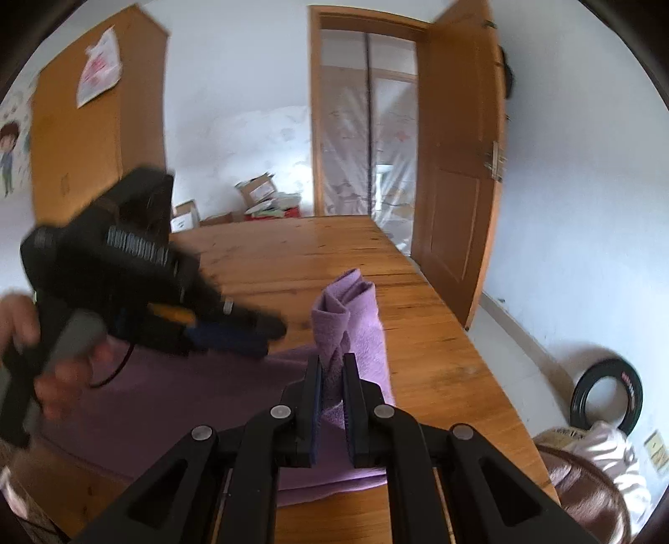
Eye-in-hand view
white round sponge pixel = white round sponge not found
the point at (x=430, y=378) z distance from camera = 20 cm
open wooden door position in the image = (x=460, y=168)
